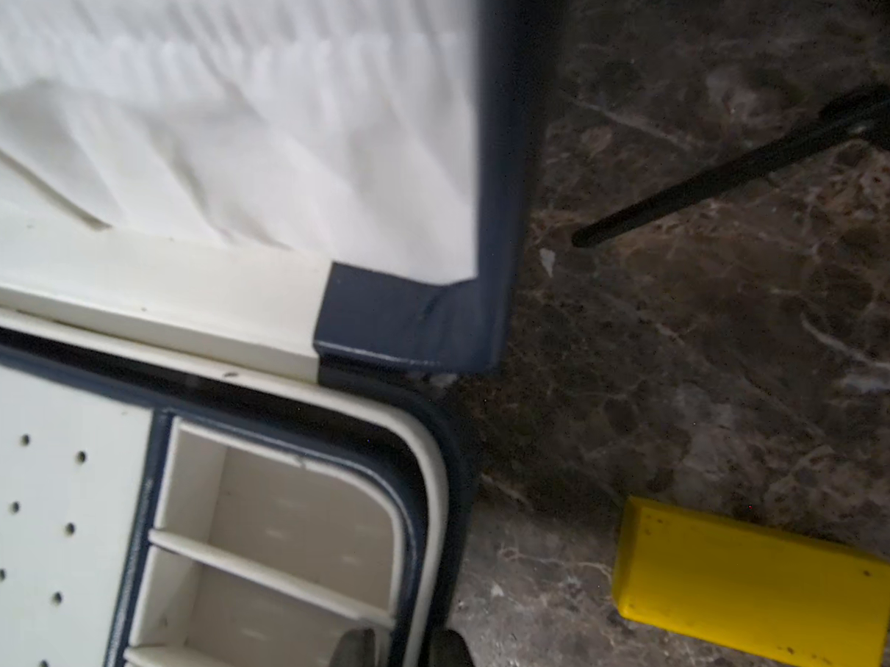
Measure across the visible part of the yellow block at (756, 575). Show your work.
True span: about 3.0 cm
Endpoints: (738, 648), (768, 528)
Span in the image = sqrt((768 - 738)^2 + (648 - 528)^2) = 124 px
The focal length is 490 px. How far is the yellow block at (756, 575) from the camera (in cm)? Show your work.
Distance = focal length * true span / span in the image = 490 * 3.0 / 124 = 11.9 cm
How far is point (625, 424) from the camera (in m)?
0.15
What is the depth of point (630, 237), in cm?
14.7
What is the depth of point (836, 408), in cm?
13.5
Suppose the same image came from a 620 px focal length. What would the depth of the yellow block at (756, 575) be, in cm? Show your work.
Distance = focal length * true span / span in the image = 620 * 3.0 / 124 = 15.0 cm
